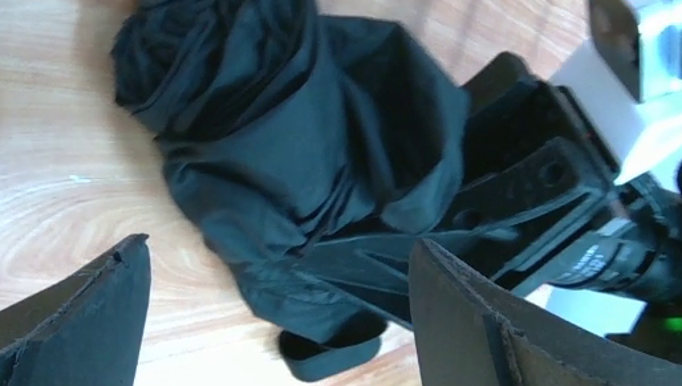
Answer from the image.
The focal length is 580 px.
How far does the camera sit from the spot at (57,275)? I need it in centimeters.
19.2 centimeters

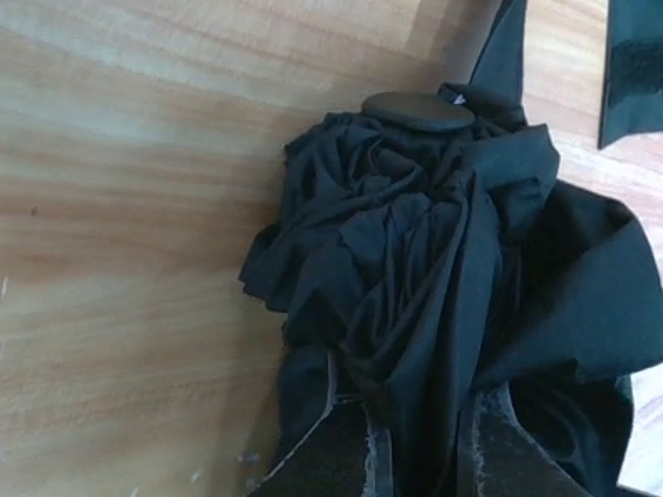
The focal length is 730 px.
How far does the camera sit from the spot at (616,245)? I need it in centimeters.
13.1 centimeters

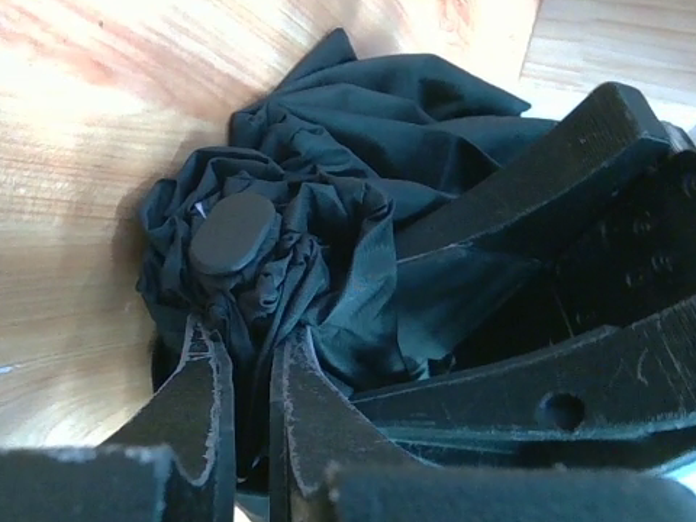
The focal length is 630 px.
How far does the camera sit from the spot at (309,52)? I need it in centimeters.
20.2 centimeters

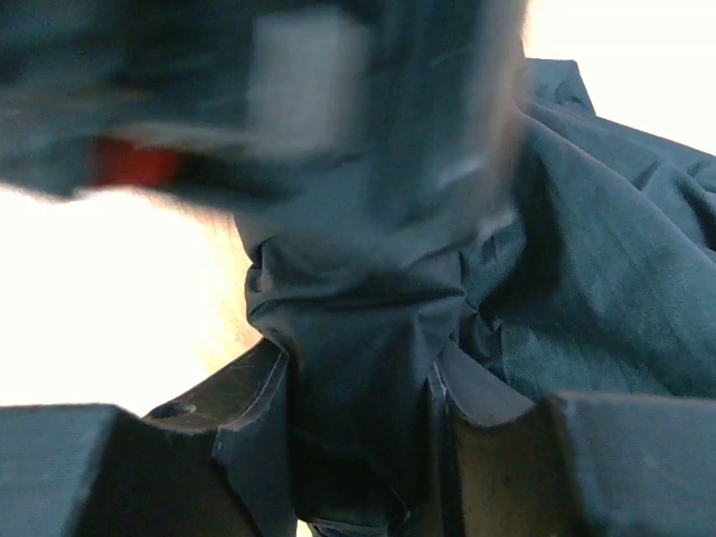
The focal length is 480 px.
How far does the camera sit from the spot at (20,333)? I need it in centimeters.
13.5 centimeters

